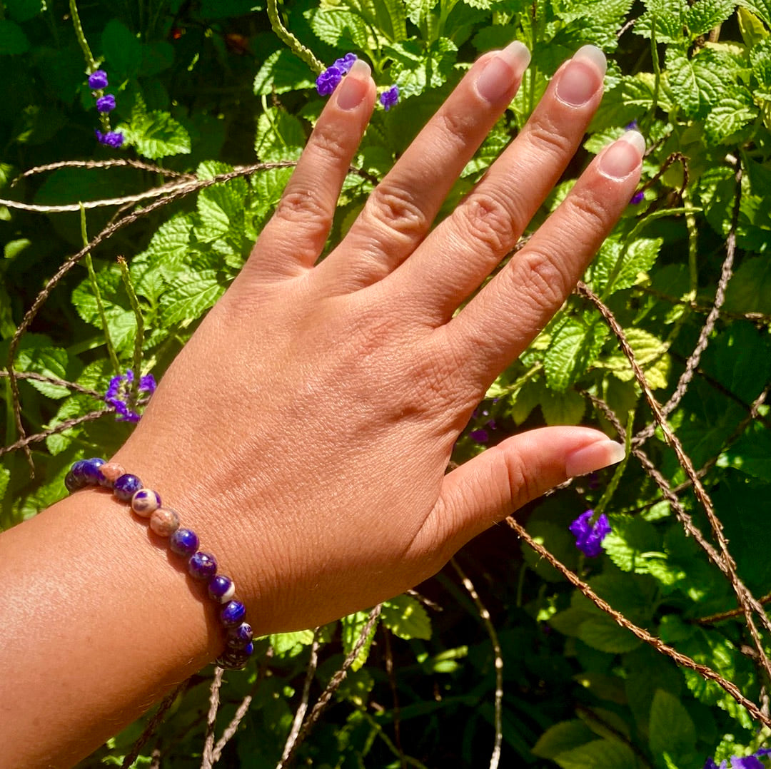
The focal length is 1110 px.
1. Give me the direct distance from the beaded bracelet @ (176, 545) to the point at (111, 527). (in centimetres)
1.7 centimetres
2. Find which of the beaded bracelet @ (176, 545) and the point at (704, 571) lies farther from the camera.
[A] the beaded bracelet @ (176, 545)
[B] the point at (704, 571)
B
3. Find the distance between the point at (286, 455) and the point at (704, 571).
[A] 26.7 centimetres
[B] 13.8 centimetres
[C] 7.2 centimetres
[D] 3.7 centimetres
B
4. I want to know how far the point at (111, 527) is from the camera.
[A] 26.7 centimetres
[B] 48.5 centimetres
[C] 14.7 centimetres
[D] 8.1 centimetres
A
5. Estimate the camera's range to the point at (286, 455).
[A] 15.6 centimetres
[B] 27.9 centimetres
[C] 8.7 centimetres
B
